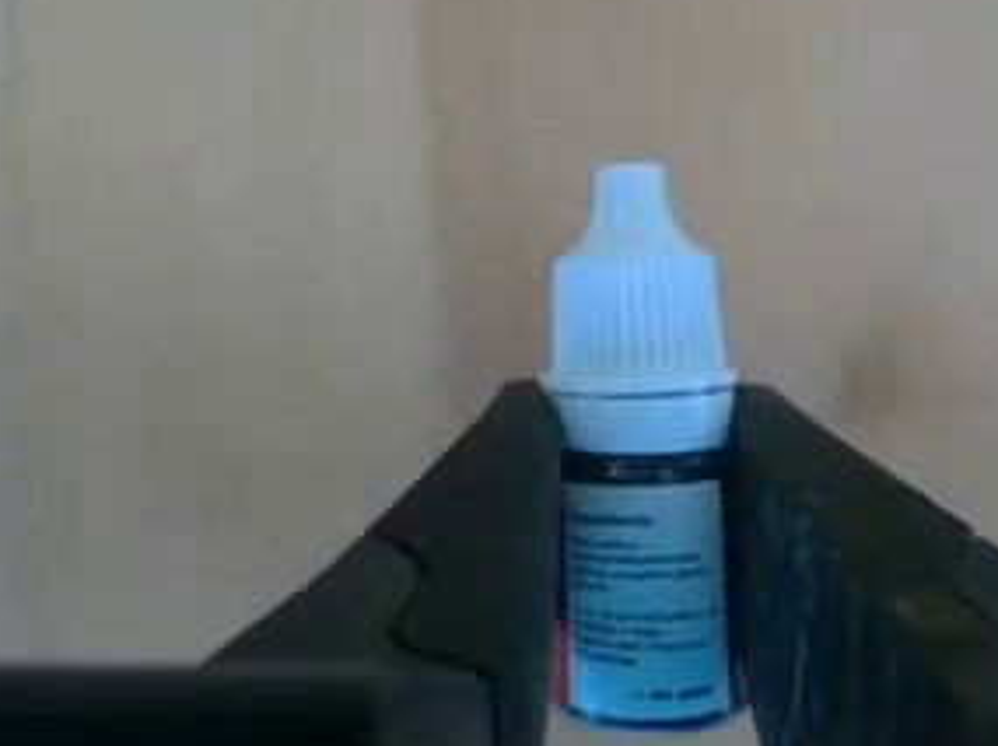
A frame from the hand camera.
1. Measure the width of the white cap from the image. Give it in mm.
The white cap: about 14 mm.
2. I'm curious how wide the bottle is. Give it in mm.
The bottle: about 14 mm.
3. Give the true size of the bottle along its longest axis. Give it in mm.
My estimate is 48 mm.
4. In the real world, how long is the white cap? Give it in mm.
Roughly 21 mm at its longest.
